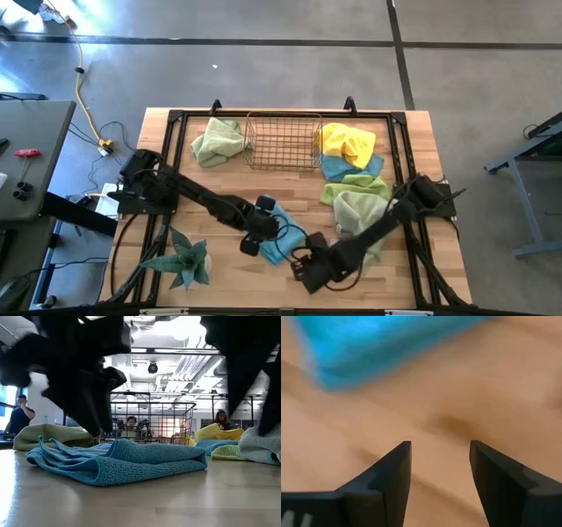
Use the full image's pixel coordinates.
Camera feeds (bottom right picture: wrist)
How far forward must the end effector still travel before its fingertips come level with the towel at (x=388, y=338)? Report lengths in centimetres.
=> 7.1 centimetres.
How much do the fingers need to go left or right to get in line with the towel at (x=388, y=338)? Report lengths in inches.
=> 1.4 inches left.
